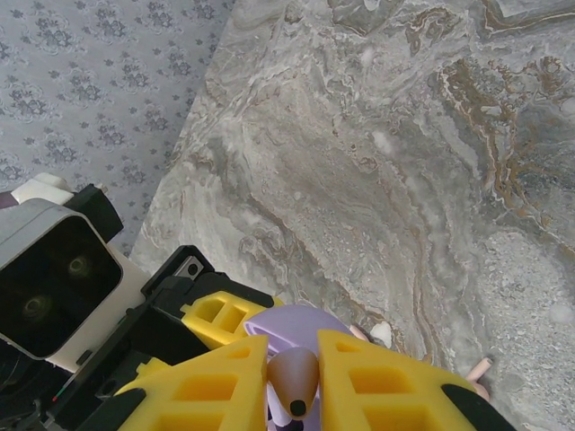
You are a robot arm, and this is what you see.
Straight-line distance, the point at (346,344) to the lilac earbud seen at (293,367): 14 mm.
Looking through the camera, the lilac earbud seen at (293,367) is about 84 mm away.
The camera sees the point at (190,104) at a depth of 716 mm.
